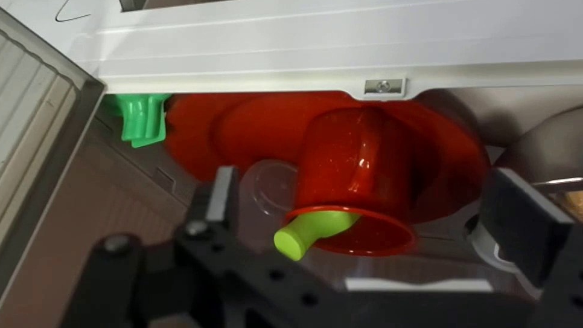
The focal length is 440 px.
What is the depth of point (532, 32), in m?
0.203
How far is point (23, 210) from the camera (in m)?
0.255
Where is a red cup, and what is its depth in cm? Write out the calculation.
Location: (355, 162)
Opposite edges: (297, 181), (410, 181)
Span in pixels = 410 - 297 = 113 px
Real span ≈ 7.5 cm
Depth = focal length × real span / span in pixels = 440 × 7.5 / 113 = 29.2 cm
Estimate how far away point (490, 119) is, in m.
0.298
